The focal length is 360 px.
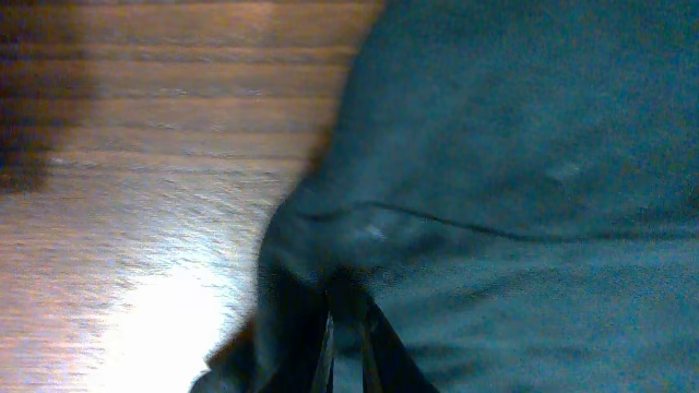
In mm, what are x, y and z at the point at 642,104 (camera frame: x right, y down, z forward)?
(59, -19, 71)

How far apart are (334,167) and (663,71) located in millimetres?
68

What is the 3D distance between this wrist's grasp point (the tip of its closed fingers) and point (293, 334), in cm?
1.7

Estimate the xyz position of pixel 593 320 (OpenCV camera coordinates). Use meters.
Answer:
(0.065, 0.033, 0.094)

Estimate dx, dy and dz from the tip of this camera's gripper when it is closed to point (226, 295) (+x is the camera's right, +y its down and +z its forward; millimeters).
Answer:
(-34, -6, 4)

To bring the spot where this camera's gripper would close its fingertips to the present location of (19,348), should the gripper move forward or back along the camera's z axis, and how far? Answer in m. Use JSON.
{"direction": "forward", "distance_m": 0.019}

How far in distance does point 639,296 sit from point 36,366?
184 millimetres

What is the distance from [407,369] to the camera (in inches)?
2.40

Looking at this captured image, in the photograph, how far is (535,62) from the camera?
0.068 metres

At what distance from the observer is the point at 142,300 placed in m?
0.102

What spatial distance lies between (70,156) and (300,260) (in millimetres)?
61

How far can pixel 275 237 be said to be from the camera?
8.9cm

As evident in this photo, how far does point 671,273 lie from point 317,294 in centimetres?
8.9

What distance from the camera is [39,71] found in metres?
0.076

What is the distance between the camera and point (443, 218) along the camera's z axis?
8.3 centimetres

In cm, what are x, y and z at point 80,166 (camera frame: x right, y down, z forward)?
(-6.6, -0.8, 8.6)

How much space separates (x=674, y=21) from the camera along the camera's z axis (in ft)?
0.210

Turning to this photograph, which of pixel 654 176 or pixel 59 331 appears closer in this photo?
pixel 654 176

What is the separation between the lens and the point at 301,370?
2.41 inches

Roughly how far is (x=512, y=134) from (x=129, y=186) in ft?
0.297

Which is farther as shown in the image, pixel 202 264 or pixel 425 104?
pixel 202 264

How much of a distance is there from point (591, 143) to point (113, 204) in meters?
0.114

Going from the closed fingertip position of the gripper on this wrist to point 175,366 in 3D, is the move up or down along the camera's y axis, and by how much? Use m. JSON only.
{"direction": "down", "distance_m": 0.020}

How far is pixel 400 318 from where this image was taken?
3.84 inches
